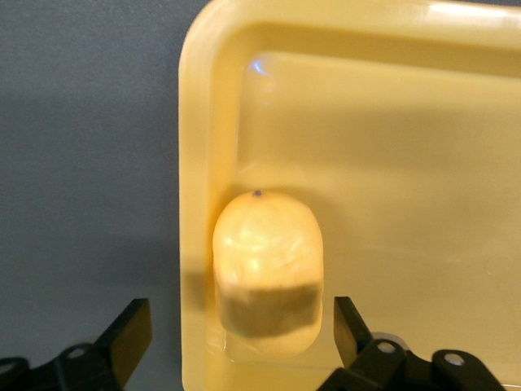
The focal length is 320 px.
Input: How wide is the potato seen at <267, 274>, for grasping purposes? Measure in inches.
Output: 2.2 in
